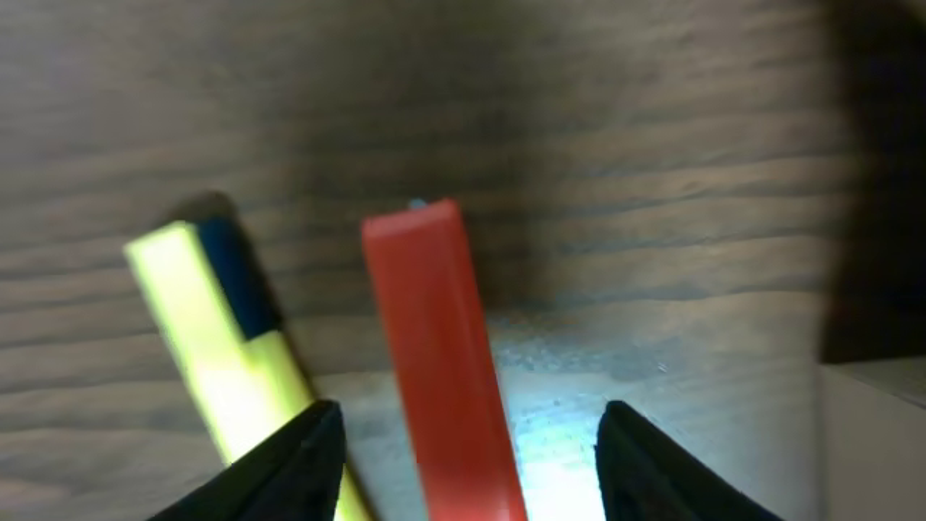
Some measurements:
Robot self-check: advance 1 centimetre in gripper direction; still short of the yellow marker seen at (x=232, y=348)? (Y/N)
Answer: Y
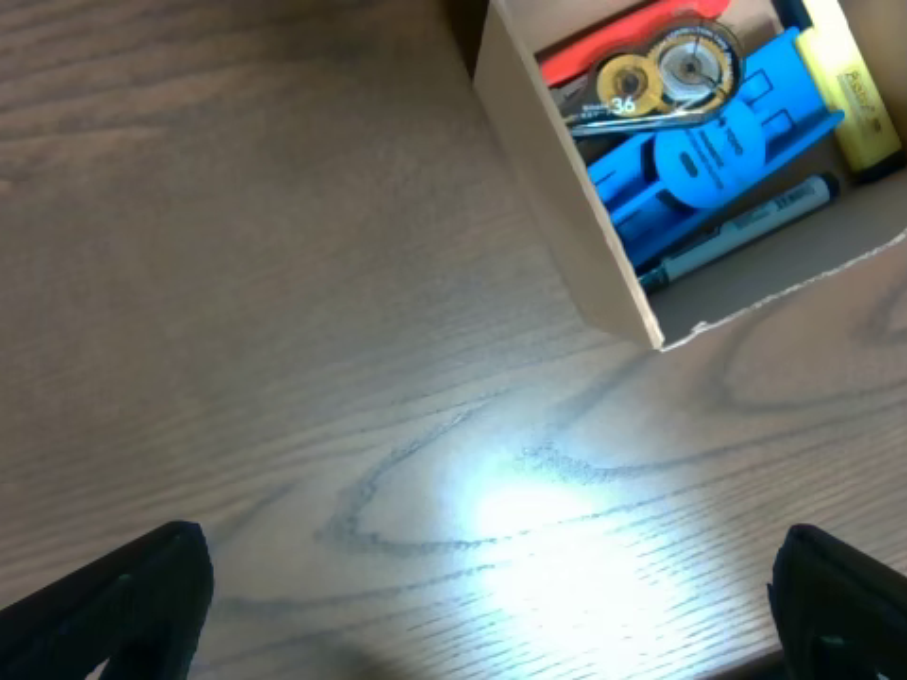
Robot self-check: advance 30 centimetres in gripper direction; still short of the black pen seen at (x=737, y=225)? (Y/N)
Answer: N
